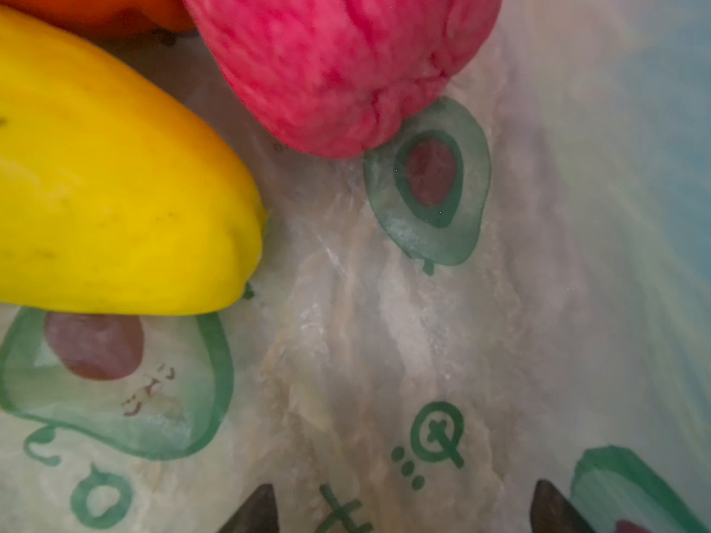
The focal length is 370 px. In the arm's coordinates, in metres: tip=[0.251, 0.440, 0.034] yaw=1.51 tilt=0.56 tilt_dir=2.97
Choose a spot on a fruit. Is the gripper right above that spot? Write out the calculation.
Fruit: pixel (64, 195)
Going straight down, the gripper lands at: (393, 479)
Offset right in the image ~ -0.061 m
Offset up in the image ~ 0.064 m
Image right, in the arm's axes = (cos(yaw), sin(yaw)) = (cos(1.51), sin(1.51)) = (0.061, 0.998)
Image up, in the arm's axes = (-sin(yaw), cos(yaw)) = (-0.998, 0.061)
Move = offset right * image right + offset up * image up = -0.061 * (0.061, 0.998) + 0.064 * (-0.998, 0.061) = (-0.068, -0.057) m
Target = tip + move = (0.251, 0.440) + (-0.068, -0.057) = (0.183, 0.383) m
Length of the move = sqrt((-0.068)**2 + (-0.057)**2) = 0.089 m
Lined up (within 0.02 m)? 0.089 >= 0.02, so no
